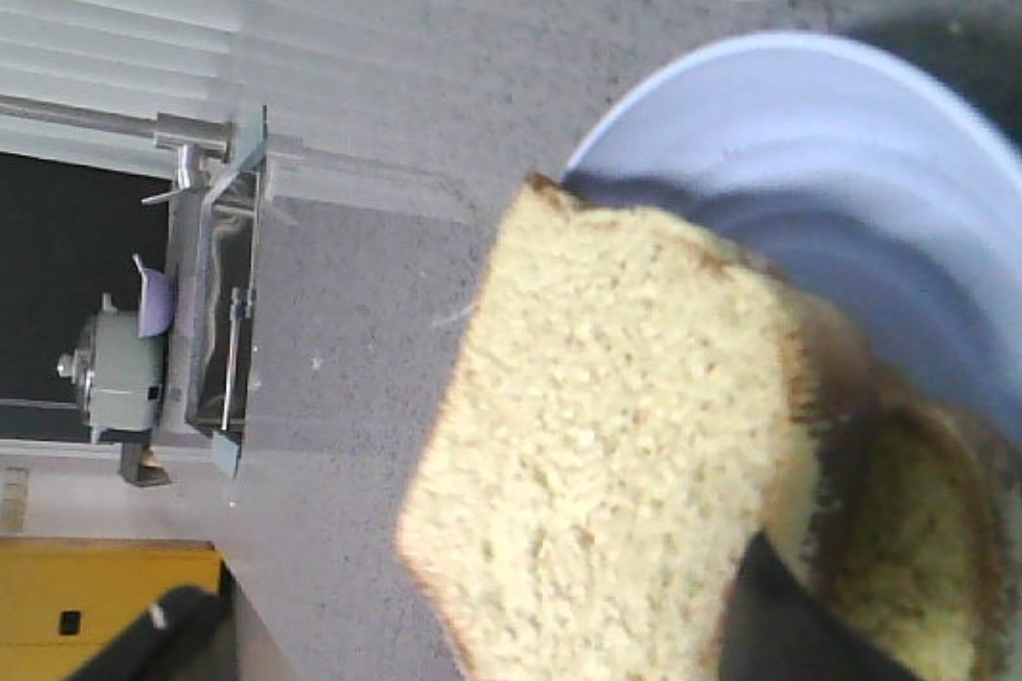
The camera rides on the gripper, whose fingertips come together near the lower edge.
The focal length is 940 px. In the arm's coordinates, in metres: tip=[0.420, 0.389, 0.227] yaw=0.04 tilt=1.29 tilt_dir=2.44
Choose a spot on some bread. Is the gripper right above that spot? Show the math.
Bread: at (654, 401)
Going straight down, the gripper lands at: (985, 657)
Gap right in the picture ≈ -0.037 m
Gap up in the picture ≈ 0.050 m
Picture right, in the arm's axes = (cos(yaw), sin(yaw)) = (cos(0.04), sin(0.04)) = (0.999, 0.040)
Picture up, in the arm's axes = (-sin(yaw), cos(yaw)) = (-0.040, 0.999)
Move = gap right * picture right + gap up * picture up = -0.037 * (0.999, 0.040) + 0.050 * (-0.040, 0.999) = (-0.039, 0.048) m
Target = tip + move = (0.420, 0.389) + (-0.039, 0.048) = (0.381, 0.437) m
Distance to move = sqrt((-0.039)^2 + 0.048^2) = 0.062 m
Lined up (within 0.02 m)? 0.062 >= 0.02, so no
